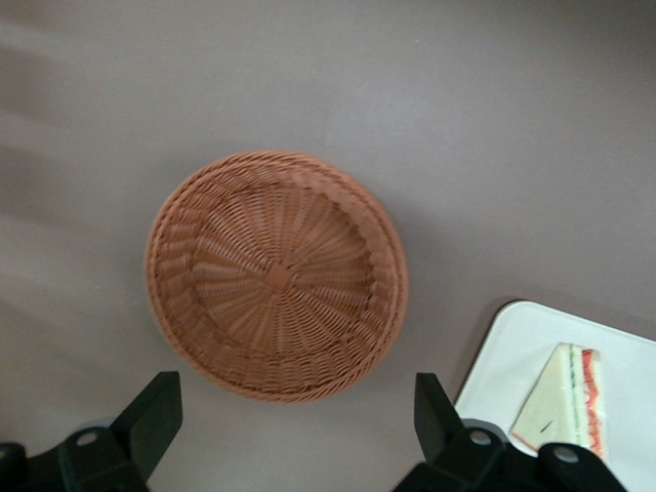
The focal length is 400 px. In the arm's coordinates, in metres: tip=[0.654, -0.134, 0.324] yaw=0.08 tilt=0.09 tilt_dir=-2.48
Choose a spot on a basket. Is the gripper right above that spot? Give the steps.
Basket: pixel (278, 271)
Going straight down, the gripper lands at: (338, 239)
Error right in the picture ≈ -0.073 m
Error up in the picture ≈ -0.039 m
Picture right, in the arm's axes = (cos(yaw), sin(yaw)) = (cos(0.08), sin(0.08)) = (0.997, 0.080)
Picture up, in the arm's axes = (-sin(yaw), cos(yaw)) = (-0.080, 0.997)
Move = error right × picture right + error up × picture up = -0.073 × (0.997, 0.080) + (-0.039) × (-0.080, 0.997) = (-0.070, -0.045) m
Goal = tip + move = (0.654, -0.134) + (-0.070, -0.045) = (0.584, -0.179) m
Distance to move = √((-0.070)² + (-0.045)²) = 0.083 m
Lined up (within 0.02 m)? 0.083 ≥ 0.02, so no
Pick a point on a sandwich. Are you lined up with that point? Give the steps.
Sandwich: pixel (566, 398)
Going straight down, the gripper lands at: (338, 239)
Error right in the picture ≈ 0.260 m
Error up in the picture ≈ -0.179 m
Picture right, in the arm's axes = (cos(yaw), sin(yaw)) = (cos(0.08), sin(0.08)) = (0.997, 0.080)
Picture up, in the arm's axes = (-sin(yaw), cos(yaw)) = (-0.080, 0.997)
Move = error right × picture right + error up × picture up = 0.260 × (0.997, 0.080) + (-0.179) × (-0.080, 0.997) = (0.274, -0.158) m
Goal = tip + move = (0.654, -0.134) + (0.274, -0.158) = (0.928, -0.292) m
Distance to move = √(0.274² + (-0.158)²) = 0.316 m
Lined up (within 0.02 m)? 0.316 ≥ 0.02, so no
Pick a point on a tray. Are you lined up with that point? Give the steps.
Tray: pixel (507, 354)
Going straight down, the gripper lands at: (338, 239)
Error right in the picture ≈ 0.211 m
Error up in the picture ≈ -0.149 m
Picture right, in the arm's axes = (cos(yaw), sin(yaw)) = (cos(0.08), sin(0.08)) = (0.997, 0.080)
Picture up, in the arm's axes = (-sin(yaw), cos(yaw)) = (-0.080, 0.997)
Move = error right × picture right + error up × picture up = 0.211 × (0.997, 0.080) + (-0.149) × (-0.080, 0.997) = (0.222, -0.132) m
Goal = tip + move = (0.654, -0.134) + (0.222, -0.132) = (0.876, -0.266) m
Distance to move = √(0.222² + (-0.132)²) = 0.258 m
Lined up (within 0.02 m)? 0.258 ≥ 0.02, so no
